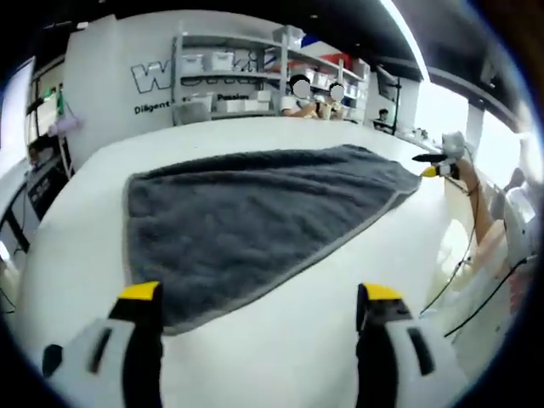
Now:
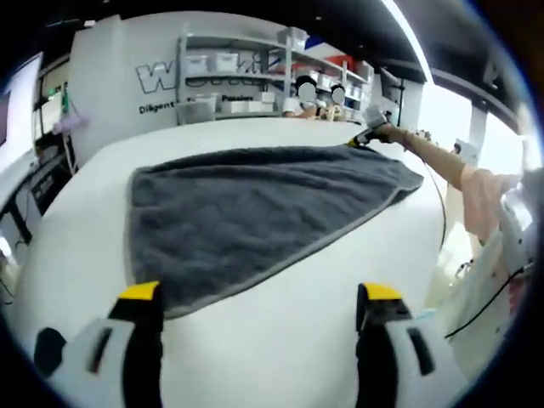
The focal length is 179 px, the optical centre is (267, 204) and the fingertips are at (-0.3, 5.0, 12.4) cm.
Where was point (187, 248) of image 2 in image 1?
[187, 261]
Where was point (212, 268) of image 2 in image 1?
[213, 283]
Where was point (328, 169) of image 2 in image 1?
[327, 173]
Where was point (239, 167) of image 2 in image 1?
[236, 173]
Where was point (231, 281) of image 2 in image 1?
[233, 296]
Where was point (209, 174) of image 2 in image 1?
[206, 181]
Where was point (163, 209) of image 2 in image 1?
[160, 220]
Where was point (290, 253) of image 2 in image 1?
[291, 266]
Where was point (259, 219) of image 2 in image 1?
[258, 230]
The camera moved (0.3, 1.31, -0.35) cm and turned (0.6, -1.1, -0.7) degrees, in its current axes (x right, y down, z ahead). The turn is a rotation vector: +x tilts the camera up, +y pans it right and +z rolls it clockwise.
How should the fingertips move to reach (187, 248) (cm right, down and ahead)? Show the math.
Match in image 1: (187, 261)
Lens distortion: too large to triangulate
Depth ≈ 15.3 cm
Right of the camera ≈ -7.5 cm
Down from the camera ≈ 4.2 cm
From the fingertips = (right, down, depth) - fingertips = (-7.5, 4.2, 15.3) - (-0.3, 5.0, 12.4) = (-7.2, -0.8, 2.9) cm
Between the fingers? no
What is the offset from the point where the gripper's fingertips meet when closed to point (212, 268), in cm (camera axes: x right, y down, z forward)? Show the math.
Match in image 1: (213, 283)
Lens distortion: too large to triangulate
Depth ≈ 13.9 cm
Right of the camera ≈ -4.7 cm
Down from the camera ≈ 5.4 cm
From the fingertips = (right, down, depth) - fingertips = (-4.7, 5.4, 13.9) - (-0.3, 5.0, 12.4) = (-4.4, 0.4, 1.5) cm
Between the fingers? maybe
